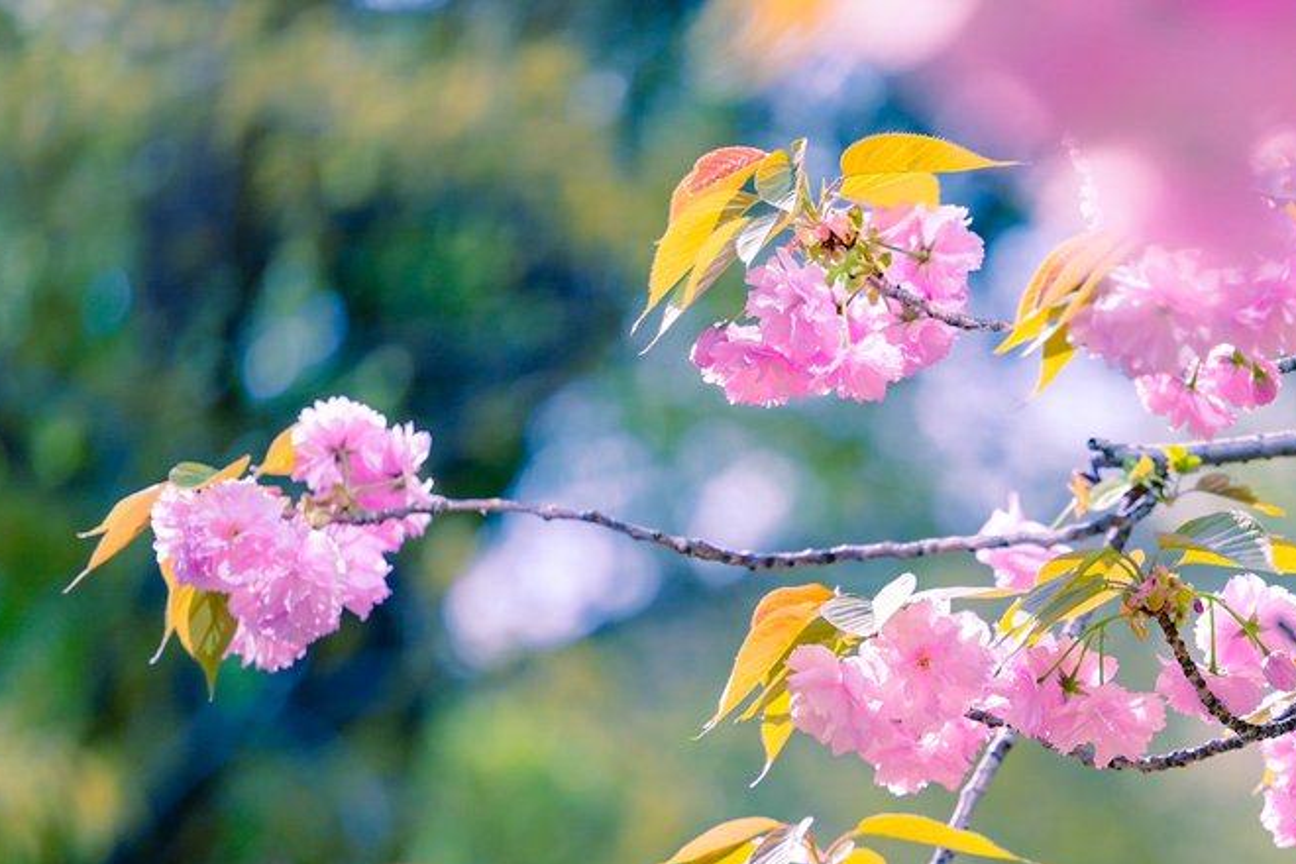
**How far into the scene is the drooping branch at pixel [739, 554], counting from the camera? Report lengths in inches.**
~43.5 in

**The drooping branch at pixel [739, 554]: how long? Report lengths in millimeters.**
~281 mm

